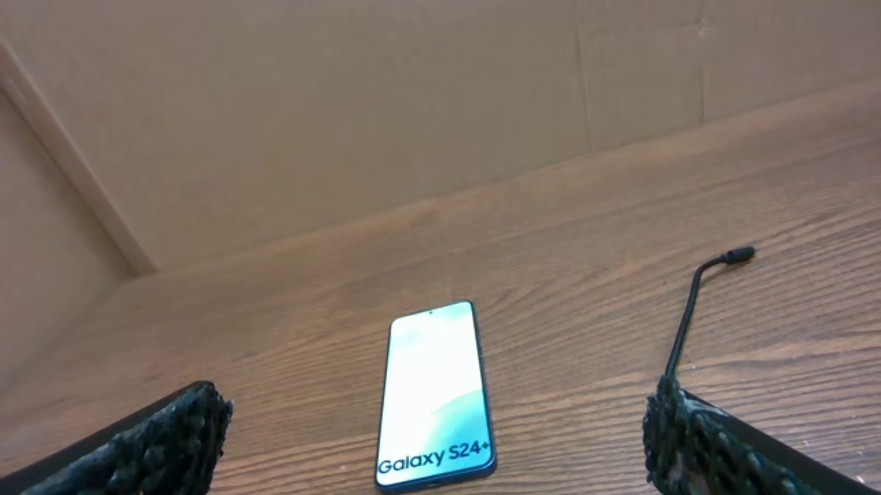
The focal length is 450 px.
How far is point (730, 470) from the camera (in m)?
0.071
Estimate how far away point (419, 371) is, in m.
0.332
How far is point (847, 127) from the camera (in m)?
0.467
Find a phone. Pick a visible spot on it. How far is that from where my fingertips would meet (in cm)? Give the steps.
Where the fingertips would meet: at (437, 406), depth: about 9.5 cm
Phone: at (435, 448), depth: about 27.1 cm
Ahead = object depth - fingertip depth = 27.1 - 9.5 = 17.6 cm
Right of the fingertips: about -0.3 cm
Down from the fingertips: about 8.8 cm
Straight-line distance = sqrt(ahead^2 + right^2 + down^2) = sqrt(17.6^2 + (-0.3)^2 + 8.8^2) = 19.7 cm
